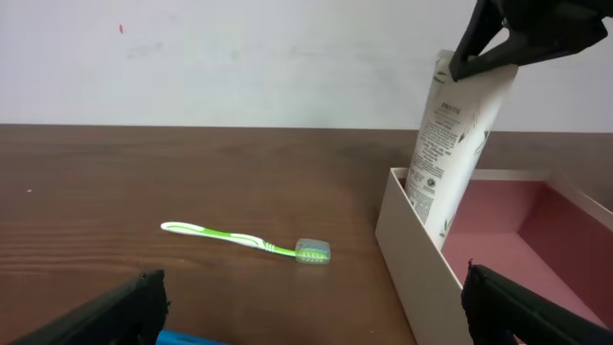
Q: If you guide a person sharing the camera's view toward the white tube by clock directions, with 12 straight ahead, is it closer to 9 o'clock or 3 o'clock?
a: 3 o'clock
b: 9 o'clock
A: a
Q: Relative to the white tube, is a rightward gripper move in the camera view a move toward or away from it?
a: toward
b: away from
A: a
